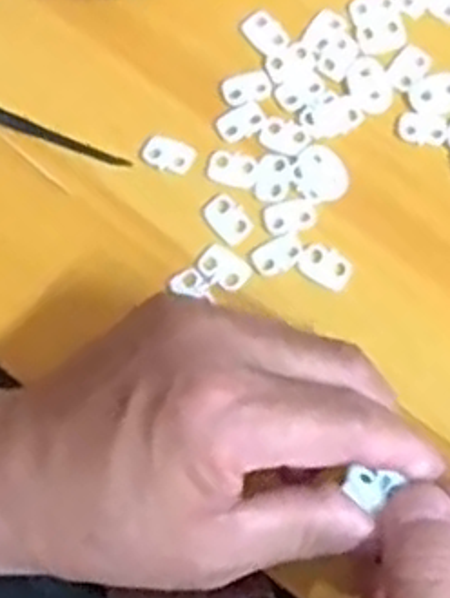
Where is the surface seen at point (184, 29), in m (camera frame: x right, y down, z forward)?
(-0.016, -0.107, 0.427)

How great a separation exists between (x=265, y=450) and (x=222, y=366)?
0.026 m

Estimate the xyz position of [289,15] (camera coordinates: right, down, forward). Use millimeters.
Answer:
(26, -113, 424)

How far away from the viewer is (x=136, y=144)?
1.369 ft

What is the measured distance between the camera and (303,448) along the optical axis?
0.301 meters

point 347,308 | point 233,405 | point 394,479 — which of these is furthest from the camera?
point 347,308

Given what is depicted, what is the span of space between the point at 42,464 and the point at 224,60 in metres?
0.188

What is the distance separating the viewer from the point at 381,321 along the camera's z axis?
15.58 inches

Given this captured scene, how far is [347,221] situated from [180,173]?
67 millimetres

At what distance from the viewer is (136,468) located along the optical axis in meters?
0.296

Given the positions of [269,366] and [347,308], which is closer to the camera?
[269,366]

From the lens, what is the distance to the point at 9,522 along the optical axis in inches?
12.39

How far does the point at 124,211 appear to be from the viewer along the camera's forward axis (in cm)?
41.1

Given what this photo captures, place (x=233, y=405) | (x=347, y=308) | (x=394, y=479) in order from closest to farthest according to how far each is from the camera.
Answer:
1. (x=233, y=405)
2. (x=394, y=479)
3. (x=347, y=308)

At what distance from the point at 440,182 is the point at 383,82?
46mm

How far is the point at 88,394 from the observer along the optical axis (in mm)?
317

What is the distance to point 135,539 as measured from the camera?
0.305 m

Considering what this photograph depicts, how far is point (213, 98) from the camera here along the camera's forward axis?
41.8cm

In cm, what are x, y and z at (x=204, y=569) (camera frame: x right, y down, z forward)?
(-0.6, 7.8, 31.5)

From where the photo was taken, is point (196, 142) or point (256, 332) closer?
point (256, 332)

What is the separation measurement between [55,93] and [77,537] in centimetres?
18.9

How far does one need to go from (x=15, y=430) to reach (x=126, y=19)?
0.185 m
